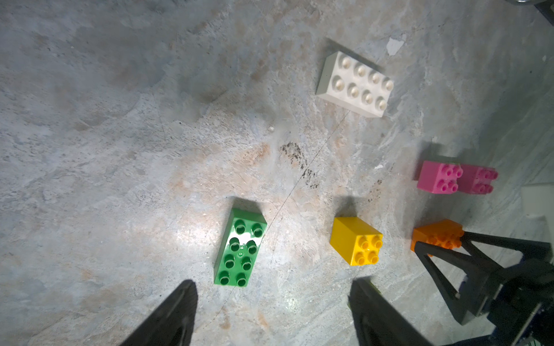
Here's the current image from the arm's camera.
* **dist the dark green brick near [240, 248] to point [415, 74]:** 9.7 in
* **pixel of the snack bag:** not visible
* **point [88, 52]–point [124, 162] distance:** 2.8 in
